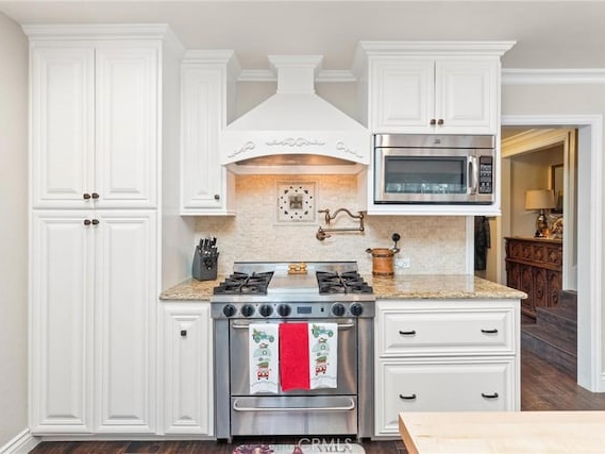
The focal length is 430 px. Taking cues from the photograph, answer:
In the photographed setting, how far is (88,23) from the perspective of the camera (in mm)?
2413

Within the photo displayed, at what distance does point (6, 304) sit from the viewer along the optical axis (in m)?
2.28

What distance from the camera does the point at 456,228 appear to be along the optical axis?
3.21 metres

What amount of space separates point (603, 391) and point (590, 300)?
707 millimetres

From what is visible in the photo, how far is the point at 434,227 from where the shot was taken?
127 inches

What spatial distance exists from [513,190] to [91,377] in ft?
19.8

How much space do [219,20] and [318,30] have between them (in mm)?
560

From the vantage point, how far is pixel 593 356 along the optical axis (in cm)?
329

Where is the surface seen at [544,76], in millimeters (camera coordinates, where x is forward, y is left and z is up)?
(3217, -1825, 1136)

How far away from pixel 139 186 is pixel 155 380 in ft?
3.69

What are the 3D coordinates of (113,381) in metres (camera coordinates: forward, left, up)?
(2.46, 1.09, -0.89)

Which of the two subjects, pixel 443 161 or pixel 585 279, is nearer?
pixel 443 161

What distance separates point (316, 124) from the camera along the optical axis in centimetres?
271

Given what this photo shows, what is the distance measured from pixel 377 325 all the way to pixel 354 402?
0.46m

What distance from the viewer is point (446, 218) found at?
3214 mm

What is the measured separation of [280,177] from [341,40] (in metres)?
1.05

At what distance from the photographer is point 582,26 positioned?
2438mm

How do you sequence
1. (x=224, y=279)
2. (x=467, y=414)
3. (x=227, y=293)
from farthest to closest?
(x=224, y=279) > (x=227, y=293) > (x=467, y=414)

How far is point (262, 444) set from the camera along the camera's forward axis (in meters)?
2.51

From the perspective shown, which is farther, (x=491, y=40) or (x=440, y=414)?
(x=491, y=40)

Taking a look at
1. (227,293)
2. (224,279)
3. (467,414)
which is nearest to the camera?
(467,414)

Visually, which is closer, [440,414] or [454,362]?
[440,414]

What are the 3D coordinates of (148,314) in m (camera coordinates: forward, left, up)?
(2.46, 0.89, -0.50)
